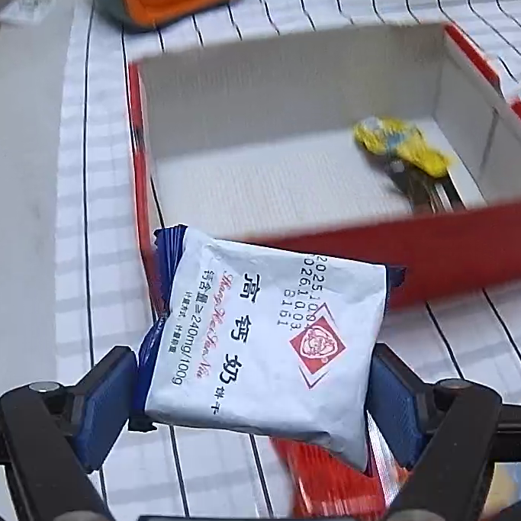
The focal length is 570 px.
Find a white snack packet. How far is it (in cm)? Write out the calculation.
Location: (265, 345)
Opposite edges: (164, 327), (369, 367)
Size in pixels = √((369 − 164)² + (367 − 327)²) = 209 px
Physical size ≈ 5.1 cm
Distance = focal length × physical size ÷ size in pixels = 570 × 5.1 ÷ 209 = 13.9 cm
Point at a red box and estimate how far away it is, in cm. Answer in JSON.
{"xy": [245, 149], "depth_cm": 50.9}
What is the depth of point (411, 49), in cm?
47.0
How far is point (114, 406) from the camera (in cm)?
11.8
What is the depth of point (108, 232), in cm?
45.0
